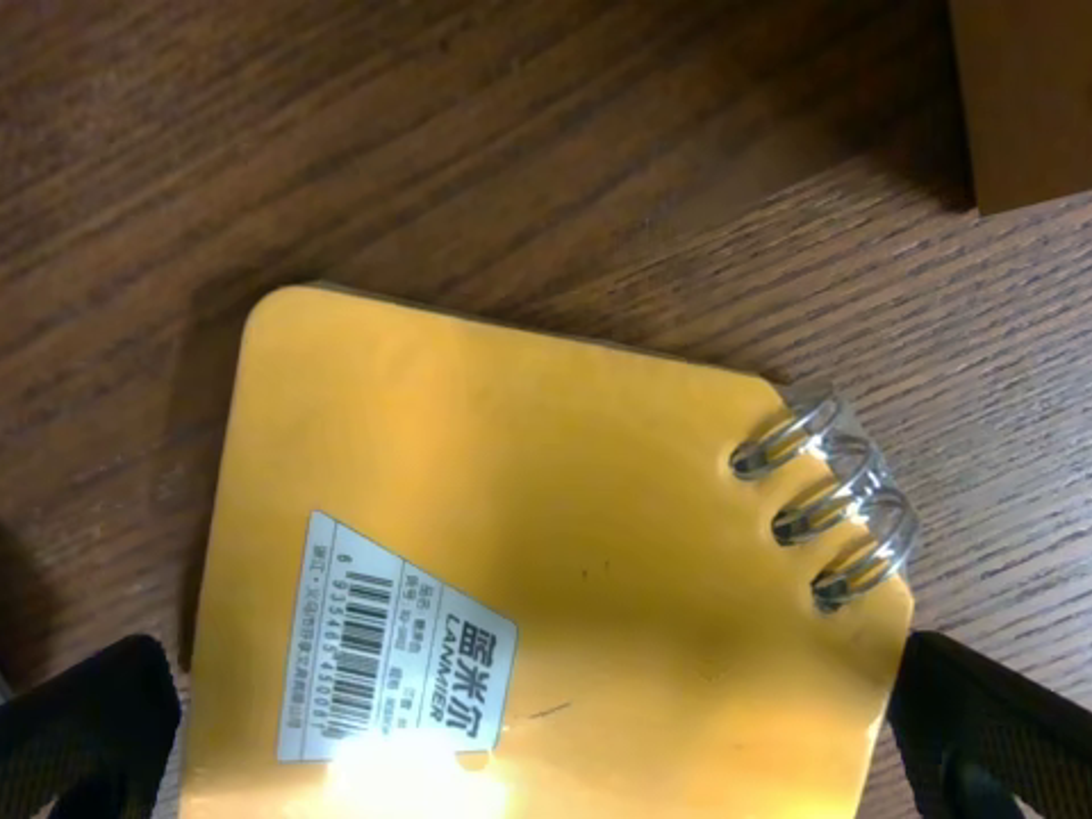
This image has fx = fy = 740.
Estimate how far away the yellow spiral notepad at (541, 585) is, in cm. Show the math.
Physical size ≈ 8.3 cm
Endpoints: (207, 547), (908, 628)
Size in pixels = √((908 − 207)² + (628 − 547)²) = 706 px
Distance = focal length × physical size / size in pixels = 740 × 8.3 / 706 = 8.7 cm
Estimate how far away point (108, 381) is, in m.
0.098
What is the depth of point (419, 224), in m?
0.094
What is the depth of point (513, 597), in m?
0.085
